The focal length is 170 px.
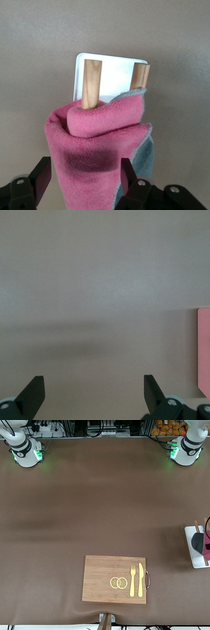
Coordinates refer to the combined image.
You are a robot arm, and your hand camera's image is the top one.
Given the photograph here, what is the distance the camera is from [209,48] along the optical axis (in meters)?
0.250

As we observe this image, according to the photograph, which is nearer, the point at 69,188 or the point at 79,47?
the point at 69,188

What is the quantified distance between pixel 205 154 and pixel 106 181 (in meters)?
0.223

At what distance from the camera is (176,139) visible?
29.6 centimetres

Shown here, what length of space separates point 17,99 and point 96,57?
0.152 metres

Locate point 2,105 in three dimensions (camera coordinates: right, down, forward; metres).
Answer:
(-0.178, 0.001, 0.284)

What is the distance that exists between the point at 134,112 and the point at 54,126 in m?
0.082

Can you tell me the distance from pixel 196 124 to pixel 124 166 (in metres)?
0.201

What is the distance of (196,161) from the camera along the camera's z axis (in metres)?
0.308

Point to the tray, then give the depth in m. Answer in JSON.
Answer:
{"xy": [115, 74], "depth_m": 0.259}

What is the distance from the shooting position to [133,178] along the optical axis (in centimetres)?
12.2

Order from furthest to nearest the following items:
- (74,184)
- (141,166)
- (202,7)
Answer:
(202,7) → (141,166) → (74,184)

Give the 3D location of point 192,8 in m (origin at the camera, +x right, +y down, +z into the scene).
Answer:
(0.118, -0.131, 0.235)

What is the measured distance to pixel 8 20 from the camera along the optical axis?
0.243 meters

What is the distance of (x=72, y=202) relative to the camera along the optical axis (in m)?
0.170

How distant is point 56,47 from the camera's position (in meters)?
0.253

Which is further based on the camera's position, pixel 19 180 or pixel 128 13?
pixel 128 13

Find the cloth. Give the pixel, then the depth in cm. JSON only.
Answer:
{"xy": [99, 131], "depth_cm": 14.9}

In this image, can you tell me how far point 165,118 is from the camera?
28.5 cm
